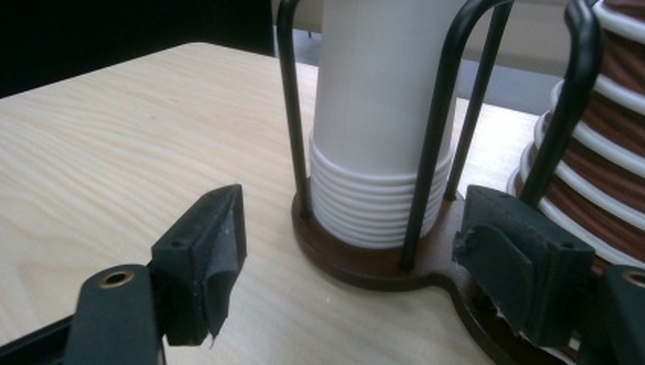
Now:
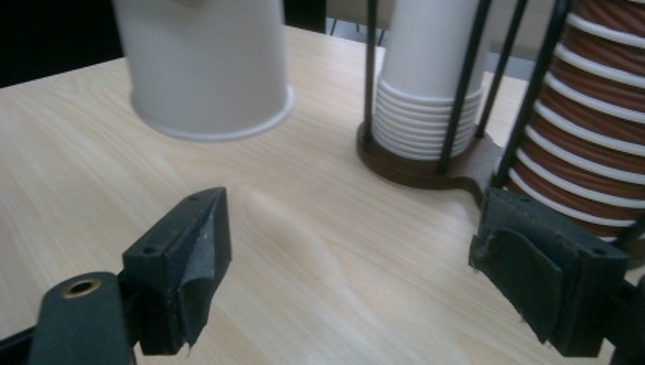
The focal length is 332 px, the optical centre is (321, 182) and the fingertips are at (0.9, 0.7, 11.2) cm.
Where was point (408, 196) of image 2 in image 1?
[363, 308]
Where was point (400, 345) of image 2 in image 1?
out of view
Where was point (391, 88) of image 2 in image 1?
[328, 161]
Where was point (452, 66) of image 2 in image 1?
[410, 134]
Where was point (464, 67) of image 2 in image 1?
[427, 135]
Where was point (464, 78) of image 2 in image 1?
[430, 147]
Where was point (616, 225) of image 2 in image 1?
out of view
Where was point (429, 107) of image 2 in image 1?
[383, 187]
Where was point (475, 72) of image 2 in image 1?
[443, 135]
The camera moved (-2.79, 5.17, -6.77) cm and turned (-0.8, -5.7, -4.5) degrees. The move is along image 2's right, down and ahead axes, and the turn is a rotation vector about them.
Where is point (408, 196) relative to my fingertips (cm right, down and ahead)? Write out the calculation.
Same point in image 1: (363, 308)
Lens distortion: small
With the camera's turn undone = (363, 308) rotated by (0.8, 5.7, 4.5) degrees = (387, 309)
Disparity in y = 309 − 196 = 113 px
Pixels from centre = 309 − 182 = 127 px
Depth = (focal length × move down − pixels from centre × move ahead) ÷ disparity = (332 × 5.17 − 127 × (-6.77)) ÷ 113 = (1716.44 − (-859.79)) ÷ 113 = 2576.23 ÷ 113 = 22.8 cm
Right of the camera = (x − centre x) × depth ÷ focal length = (408 − 321) × 22.8 ÷ 332 = 6.0 cm
Down from the camera = (y − centre y) × depth ÷ focal length = (196 − 182) × 22.8 ÷ 332 = 1.0 cm
From the fingertips = (right, down, depth) − fingertips = (6.0, 1.0, 22.8) − (0.9, 0.7, 11.2) = (5.1, 0.3, 11.6) cm
Between the fingers? no
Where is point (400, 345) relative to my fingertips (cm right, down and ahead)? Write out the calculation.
Same point in image 1: out of view, so can't triangulate
Depth ≈ 15.1 cm
Right of the camera = (x − centre x) × depth ÷ focal length = (400 − 321) × 15.1 ÷ 332 = 3.6 cm
Down from the camera = (y − centre y) × depth ÷ focal length = (345 − 182) × 15.1 ÷ 332 = 7.4 cm
From the fingertips = (right, down, depth) − fingertips = (3.6, 7.4, 15.1) − (0.9, 0.7, 11.2) = (2.7, 6.7, 3.9) cm
Between the fingers? no
